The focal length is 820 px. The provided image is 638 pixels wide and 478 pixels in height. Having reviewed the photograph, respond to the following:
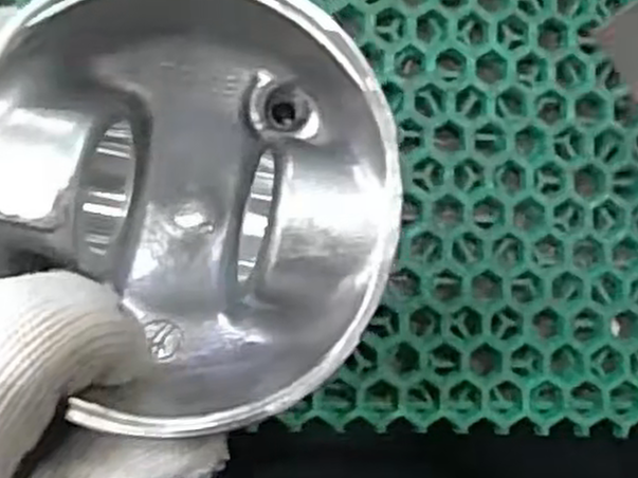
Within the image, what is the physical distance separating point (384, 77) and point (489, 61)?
32 mm

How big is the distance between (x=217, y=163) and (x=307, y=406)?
2.94 inches

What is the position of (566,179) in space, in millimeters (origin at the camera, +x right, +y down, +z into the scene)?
(72, -17, 237)

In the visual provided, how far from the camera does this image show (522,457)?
40.1 centimetres

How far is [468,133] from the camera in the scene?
0.765 ft

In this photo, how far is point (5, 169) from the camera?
15.4cm

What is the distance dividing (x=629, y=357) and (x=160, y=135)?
5.82 inches

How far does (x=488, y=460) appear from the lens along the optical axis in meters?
0.400

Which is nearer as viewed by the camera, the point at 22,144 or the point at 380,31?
the point at 22,144

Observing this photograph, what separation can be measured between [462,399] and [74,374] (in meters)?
0.125

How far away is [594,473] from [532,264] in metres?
0.211

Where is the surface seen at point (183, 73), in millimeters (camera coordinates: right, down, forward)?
(-31, -38, 190)

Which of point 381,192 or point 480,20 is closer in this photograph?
point 381,192

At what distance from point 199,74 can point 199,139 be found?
0.050 ft

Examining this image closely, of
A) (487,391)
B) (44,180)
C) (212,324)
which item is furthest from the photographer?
(487,391)

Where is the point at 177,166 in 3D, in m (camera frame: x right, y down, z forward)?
(-0.034, -0.017, 0.196)

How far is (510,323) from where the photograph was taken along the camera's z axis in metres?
0.235

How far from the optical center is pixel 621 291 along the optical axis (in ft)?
0.783

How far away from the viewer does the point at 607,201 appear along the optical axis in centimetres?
23.9

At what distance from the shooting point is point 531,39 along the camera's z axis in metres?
0.235

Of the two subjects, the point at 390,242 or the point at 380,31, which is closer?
the point at 390,242

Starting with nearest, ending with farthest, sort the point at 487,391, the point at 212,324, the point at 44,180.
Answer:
1. the point at 44,180
2. the point at 212,324
3. the point at 487,391

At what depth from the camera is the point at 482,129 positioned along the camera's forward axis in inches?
9.30
